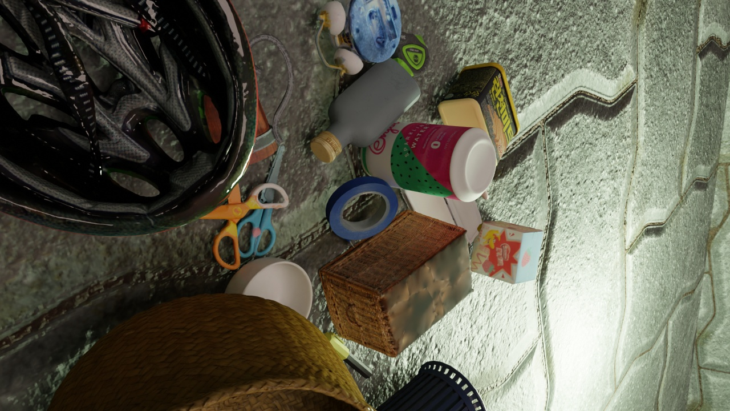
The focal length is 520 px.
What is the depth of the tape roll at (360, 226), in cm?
67.8
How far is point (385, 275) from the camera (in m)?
0.664
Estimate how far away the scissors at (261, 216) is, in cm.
60.2
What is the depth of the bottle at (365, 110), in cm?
64.8
